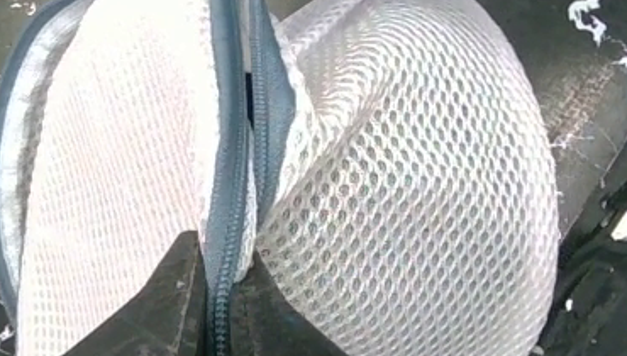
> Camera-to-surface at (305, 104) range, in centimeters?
About 14.5cm.
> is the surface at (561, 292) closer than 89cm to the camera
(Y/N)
Y.
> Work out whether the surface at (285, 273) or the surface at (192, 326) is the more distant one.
That's the surface at (285, 273).
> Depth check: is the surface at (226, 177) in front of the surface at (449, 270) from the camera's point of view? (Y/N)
Y.
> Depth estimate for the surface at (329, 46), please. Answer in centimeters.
Depth: 17.4cm.
